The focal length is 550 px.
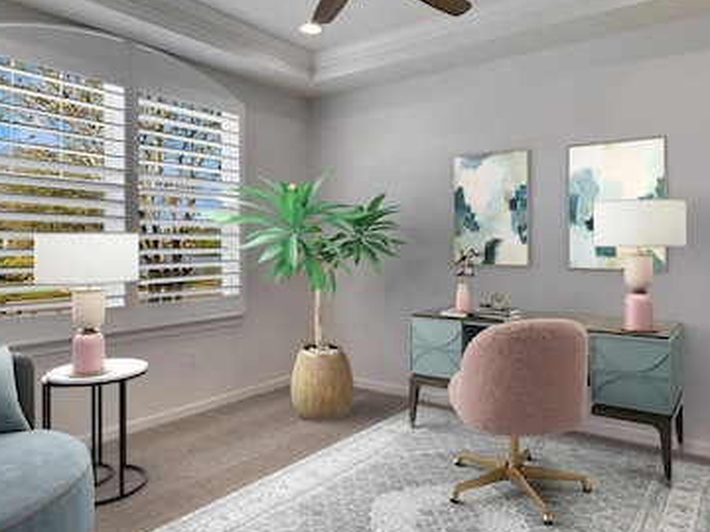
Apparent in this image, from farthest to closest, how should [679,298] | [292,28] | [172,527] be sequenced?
[292,28] → [679,298] → [172,527]

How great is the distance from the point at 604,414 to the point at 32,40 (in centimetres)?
369

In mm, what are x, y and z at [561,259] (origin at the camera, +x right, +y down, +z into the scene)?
(1359, -51, 3515)

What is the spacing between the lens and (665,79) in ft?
10.1

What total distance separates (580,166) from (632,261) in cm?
80

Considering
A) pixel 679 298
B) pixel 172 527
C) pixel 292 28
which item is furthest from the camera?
pixel 292 28

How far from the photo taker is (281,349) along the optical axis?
4.67 meters

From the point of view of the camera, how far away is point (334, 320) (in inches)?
189

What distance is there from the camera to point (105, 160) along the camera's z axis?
3.44 meters

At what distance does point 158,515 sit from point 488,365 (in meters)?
1.60

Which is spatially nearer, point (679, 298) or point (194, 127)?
point (679, 298)

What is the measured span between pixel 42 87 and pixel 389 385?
314 cm

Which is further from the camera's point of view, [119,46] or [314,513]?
[119,46]

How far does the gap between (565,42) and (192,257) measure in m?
2.92

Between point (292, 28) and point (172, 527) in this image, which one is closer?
point (172, 527)

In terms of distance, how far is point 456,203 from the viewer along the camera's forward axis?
3972mm

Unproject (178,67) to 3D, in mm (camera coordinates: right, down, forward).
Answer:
(-1214, -1382, 3792)

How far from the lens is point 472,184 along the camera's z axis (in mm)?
3881

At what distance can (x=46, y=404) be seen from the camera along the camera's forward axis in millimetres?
2671

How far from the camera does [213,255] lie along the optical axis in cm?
410

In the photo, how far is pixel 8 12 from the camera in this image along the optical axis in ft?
9.98

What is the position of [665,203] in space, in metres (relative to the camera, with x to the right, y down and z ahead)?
(1.56, -0.32, 2.64)

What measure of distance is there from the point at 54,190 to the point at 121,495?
67.6 inches
